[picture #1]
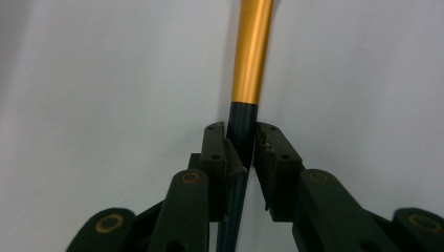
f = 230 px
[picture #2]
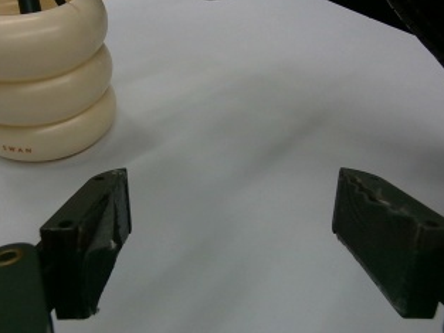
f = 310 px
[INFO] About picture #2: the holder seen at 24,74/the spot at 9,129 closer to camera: the holder seen at 24,74
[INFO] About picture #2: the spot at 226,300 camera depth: 6.6 inches
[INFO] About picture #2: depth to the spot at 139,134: 9.7 inches
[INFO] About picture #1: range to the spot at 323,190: 2.4 inches
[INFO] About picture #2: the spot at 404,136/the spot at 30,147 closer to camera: the spot at 30,147
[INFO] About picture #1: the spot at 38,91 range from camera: 4.1 inches
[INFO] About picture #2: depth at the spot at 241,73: 13.4 inches
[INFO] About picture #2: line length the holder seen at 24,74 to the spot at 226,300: 6.4 inches
